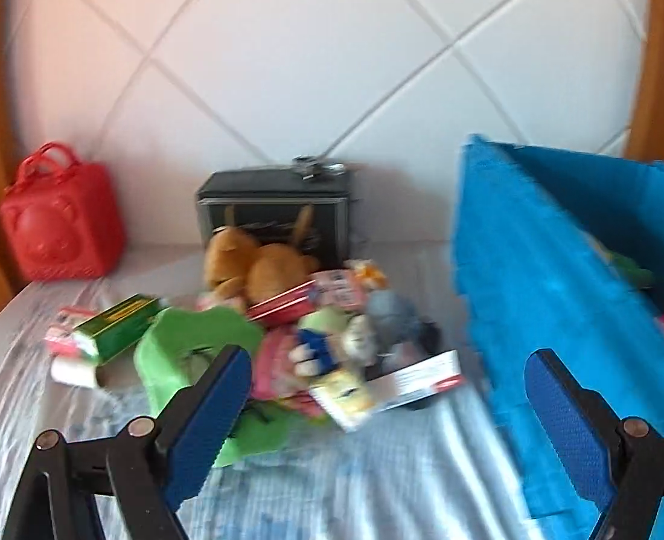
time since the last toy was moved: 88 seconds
I'm wondering how far the cloth-covered counter at pixel [337, 504] is from the blue crate at pixel [616, 322]. Tell me briefly. That's roughly 34.2 centimeters.
Which one is more distant from the lens: the blue crate at pixel [616, 322] or pixel [609, 257]? Tell me briefly. Probably pixel [609, 257].
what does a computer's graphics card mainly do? it handles drawing the images that get shown on the screen.
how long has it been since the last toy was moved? 88 seconds
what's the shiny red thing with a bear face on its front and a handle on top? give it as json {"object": "bear-face carry case"}
Say how much deeper pixel [606, 47] sits than the cloth-covered counter at pixel [337, 504]. Tell me briefly. My estimate is 15.9 centimeters.
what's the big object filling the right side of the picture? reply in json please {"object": "blue open-topped bin"}
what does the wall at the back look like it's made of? glossy white tiles
